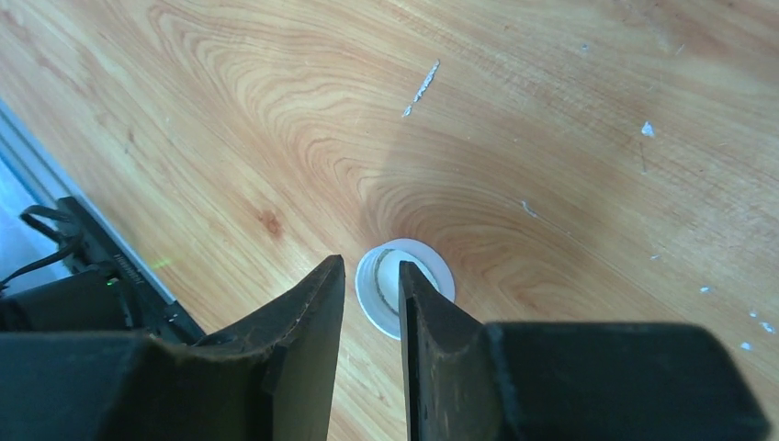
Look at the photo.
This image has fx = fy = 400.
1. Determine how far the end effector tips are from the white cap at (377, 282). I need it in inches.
0.8
